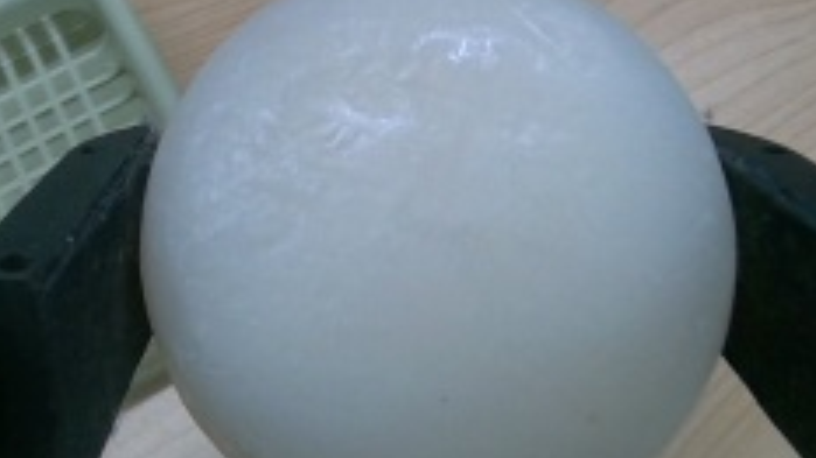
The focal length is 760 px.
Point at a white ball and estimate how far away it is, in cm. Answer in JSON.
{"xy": [439, 256], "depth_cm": 7.0}
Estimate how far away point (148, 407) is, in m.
0.210
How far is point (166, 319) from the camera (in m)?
0.077
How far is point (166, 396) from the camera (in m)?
0.212
